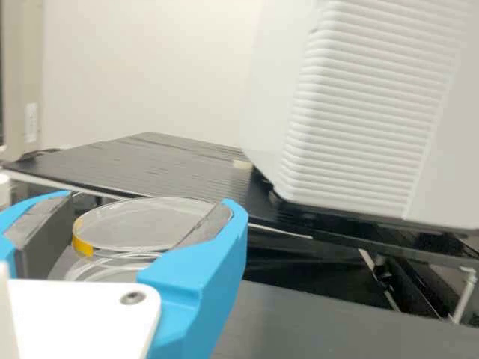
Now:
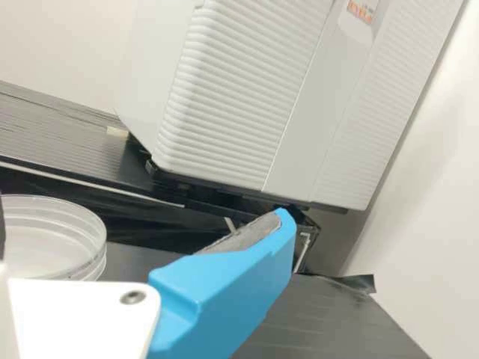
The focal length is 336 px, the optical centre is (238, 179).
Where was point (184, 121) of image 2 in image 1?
[305, 149]
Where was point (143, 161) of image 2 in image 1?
[266, 192]
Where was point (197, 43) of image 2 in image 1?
[315, 66]
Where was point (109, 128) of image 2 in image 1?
[235, 161]
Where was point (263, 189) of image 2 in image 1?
[405, 216]
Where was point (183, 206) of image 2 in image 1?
[311, 238]
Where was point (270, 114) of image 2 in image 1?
[406, 130]
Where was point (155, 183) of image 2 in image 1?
[280, 214]
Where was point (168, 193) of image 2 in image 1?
[293, 224]
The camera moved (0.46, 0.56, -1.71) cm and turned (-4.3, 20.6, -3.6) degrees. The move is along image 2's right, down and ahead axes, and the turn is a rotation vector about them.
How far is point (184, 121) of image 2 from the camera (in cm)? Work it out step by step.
Same point in image 1: (305, 149)
Lens distortion: small
With the camera's turn undone = (305, 149) rotated by (4.3, -20.6, 3.6) degrees = (185, 124)
Parallax in y = 124 - 121 = 3 px, too small to triangulate
Depth by eye ~ 33.3 cm
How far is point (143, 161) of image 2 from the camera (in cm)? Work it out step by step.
Same point in image 1: (266, 192)
Lens distortion: small
With the camera's turn undone = (266, 192) rotated by (4.3, -20.6, 3.6) degrees = (143, 164)
Parallax in y = 164 - 161 = 3 px, too small to triangulate
Depth by eye ~ 51.5 cm
